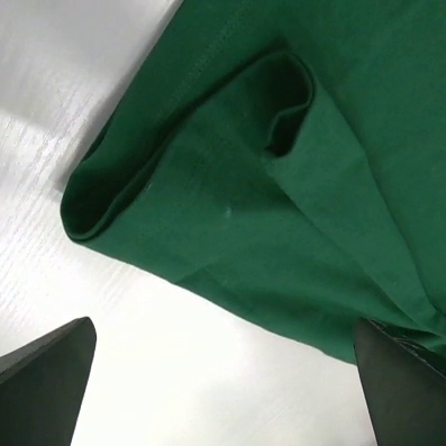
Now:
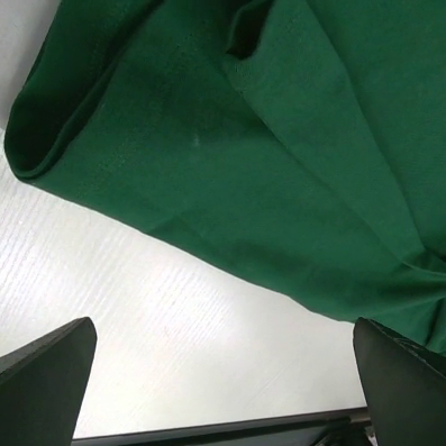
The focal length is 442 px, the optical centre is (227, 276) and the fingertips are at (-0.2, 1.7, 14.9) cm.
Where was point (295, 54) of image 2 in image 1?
[322, 144]
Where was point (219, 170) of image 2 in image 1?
[245, 233]
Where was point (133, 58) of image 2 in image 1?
[179, 144]
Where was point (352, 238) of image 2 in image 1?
[362, 295]
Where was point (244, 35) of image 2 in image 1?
[280, 136]
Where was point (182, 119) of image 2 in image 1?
[217, 194]
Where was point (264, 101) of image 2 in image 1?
[291, 182]
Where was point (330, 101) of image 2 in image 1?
[349, 179]
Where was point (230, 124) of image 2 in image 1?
[259, 197]
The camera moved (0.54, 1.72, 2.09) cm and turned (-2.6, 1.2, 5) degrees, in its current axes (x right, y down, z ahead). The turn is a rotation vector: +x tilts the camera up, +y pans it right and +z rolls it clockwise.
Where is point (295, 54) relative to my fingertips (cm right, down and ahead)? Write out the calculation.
In image 1: (322, 144)
Lens distortion: small
Corrected for the turn = (322, 144) rotated by (2.6, -1.2, -5) degrees = (301, 115)
Disparity in y = 115 − 54 = 61 px
Pixels from centre = 115 − 276 = -161 px
Depth = (focal length × move down − pixels from centre × move ahead) ÷ disparity = (442 × 1.72 − (-161) × 2.09) ÷ 61 = (760.24 − (-336.49)) ÷ 61 = 1096.73 ÷ 61 = 18.0 cm
Right of the camera = (x − centre x) × depth ÷ focal length = (295 − 227) × 18.0 ÷ 442 = 2.8 cm
Down from the camera = (y − centre y) × depth ÷ focal length = (54 − 276) × 18.0 ÷ 442 = -9.0 cm
From the fingertips = (right, down, depth) − fingertips = (2.8, -9.0, 18.0) − (-0.2, 1.7, 14.9) = (3.0, -10.7, 3.1) cm
Is that point where the fingertips would close? no
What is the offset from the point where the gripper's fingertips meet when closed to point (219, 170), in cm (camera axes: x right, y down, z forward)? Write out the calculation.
In image 1: (245, 233)
Lens distortion: small
Corrected for the turn = (245, 233) rotated by (2.6, -1.2, -5) degrees = (231, 212)
Disparity in y = 212 − 170 = 42 px
Pixels from centre = 212 − 276 = -64 px
Depth = (focal length × move down − pixels from centre × move ahead) ÷ disparity = (442 × 1.72 − (-64) × 2.09) ÷ 42 = (760.24 − (-133.76)) ÷ 42 = 894 ÷ 42 = 21.3 cm
Right of the camera = (x − centre x) × depth ÷ focal length = (219 − 227) × 21.3 ÷ 442 = -0.4 cm
Down from the camera = (y − centre y) × depth ÷ focal length = (170 − 276) × 21.3 ÷ 442 = -5.1 cm
From the fingertips = (right, down, depth) − fingertips = (-0.4, -5.1, 21.3) − (-0.2, 1.7, 14.9) = (-0.2, -6.8, 6.4) cm
Is that point where the fingertips would close? no
